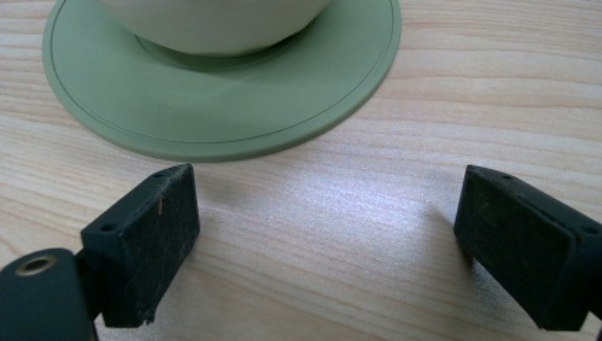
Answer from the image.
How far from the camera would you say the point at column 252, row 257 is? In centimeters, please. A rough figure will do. 10
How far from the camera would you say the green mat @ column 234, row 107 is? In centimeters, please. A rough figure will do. 12
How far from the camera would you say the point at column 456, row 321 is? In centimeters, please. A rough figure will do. 9
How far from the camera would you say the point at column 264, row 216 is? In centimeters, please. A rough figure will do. 10
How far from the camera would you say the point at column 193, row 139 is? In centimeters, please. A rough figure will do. 11
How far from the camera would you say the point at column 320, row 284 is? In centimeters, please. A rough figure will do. 9
